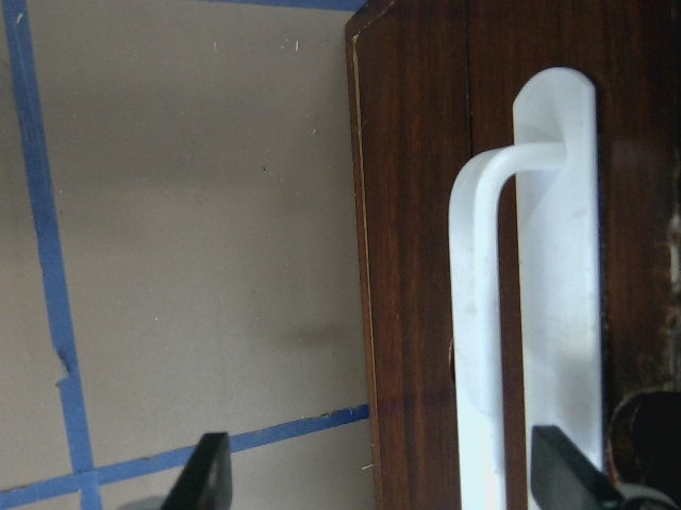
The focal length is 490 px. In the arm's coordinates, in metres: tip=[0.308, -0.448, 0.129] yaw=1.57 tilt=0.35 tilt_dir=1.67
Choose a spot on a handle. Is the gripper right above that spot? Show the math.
Handle: at (551, 156)
Going straight down, the gripper lands at: (285, 343)
Gap right in the image ~ 0.038 m
Gap up in the image ~ 0.086 m
Image right, in the arm's axes = (cos(yaw), sin(yaw)) = (cos(1.57), sin(1.57)) = (0.001, 1.000)
Image up, in the arm's axes = (-sin(yaw), cos(yaw)) = (-1.000, 0.001)
Move = gap right * image right + gap up * image up = 0.038 * (0.001, 1.000) + 0.086 * (-1.000, 0.001) = (-0.086, 0.038) m
Target = tip + move = (0.308, -0.448) + (-0.086, 0.038) = (0.222, -0.410) m
Distance to move = sqrt((-0.086)**2 + 0.038**2) = 0.094 m
Lined up (within 0.02 m)? 0.094 >= 0.02, so no
